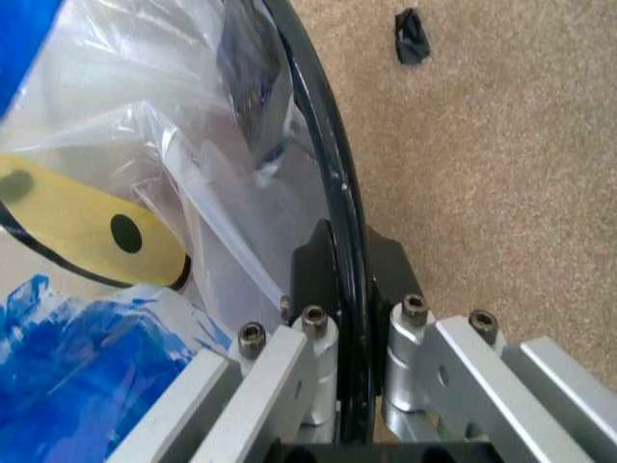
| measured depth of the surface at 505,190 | 315 millimeters. |
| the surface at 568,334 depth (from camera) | 285 millimeters. |
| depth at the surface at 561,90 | 304 millimeters. |
